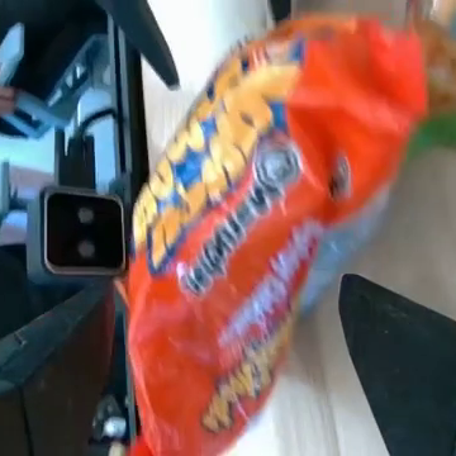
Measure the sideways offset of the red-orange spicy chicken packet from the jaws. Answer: 0.7 centimeters right.
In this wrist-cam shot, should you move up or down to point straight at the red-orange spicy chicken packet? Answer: Up.
